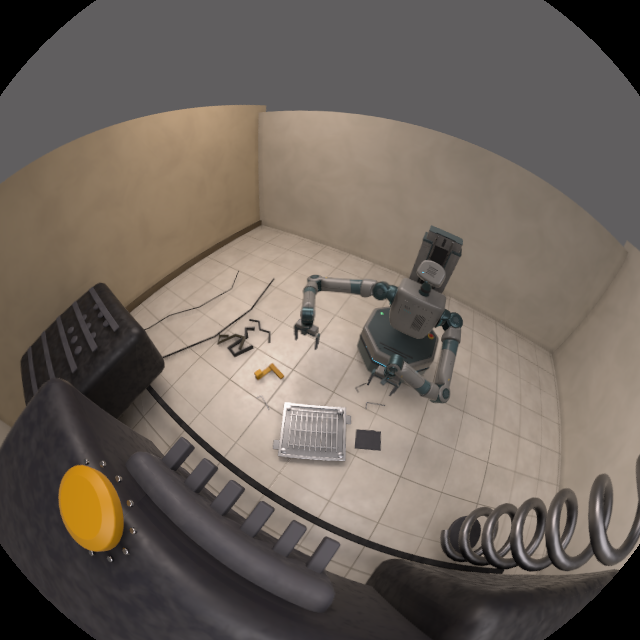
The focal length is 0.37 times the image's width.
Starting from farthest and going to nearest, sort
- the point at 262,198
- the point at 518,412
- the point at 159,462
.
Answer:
the point at 262,198, the point at 518,412, the point at 159,462

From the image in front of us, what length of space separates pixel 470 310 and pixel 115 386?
3147 mm

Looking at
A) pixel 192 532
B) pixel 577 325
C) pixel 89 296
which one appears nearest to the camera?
pixel 192 532

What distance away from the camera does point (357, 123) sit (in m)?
1.669

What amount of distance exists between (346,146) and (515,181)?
1.632 m

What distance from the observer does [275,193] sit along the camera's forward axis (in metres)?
2.663

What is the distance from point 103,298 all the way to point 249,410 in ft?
4.287

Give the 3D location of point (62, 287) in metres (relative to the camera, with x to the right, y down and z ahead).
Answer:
(-2.079, -0.262, 1.061)

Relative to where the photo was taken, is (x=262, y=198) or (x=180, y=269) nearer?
(x=180, y=269)

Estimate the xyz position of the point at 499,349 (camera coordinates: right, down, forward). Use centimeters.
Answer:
(181.6, 29.8, 188.8)

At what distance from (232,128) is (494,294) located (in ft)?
10.978

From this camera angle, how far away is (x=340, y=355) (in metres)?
1.731

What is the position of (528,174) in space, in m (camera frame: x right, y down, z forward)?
(1.768, -1.234, 1.153)

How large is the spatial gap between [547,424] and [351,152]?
10.670 feet

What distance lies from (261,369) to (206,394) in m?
0.429

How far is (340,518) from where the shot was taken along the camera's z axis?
0.966m

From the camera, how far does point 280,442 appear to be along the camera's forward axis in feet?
4.022

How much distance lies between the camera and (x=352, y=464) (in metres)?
1.196

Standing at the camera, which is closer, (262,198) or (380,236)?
(380,236)

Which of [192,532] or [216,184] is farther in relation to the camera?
[216,184]

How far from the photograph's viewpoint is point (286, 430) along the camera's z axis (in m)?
1.305

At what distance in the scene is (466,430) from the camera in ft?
4.400

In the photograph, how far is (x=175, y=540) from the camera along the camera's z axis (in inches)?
11.02
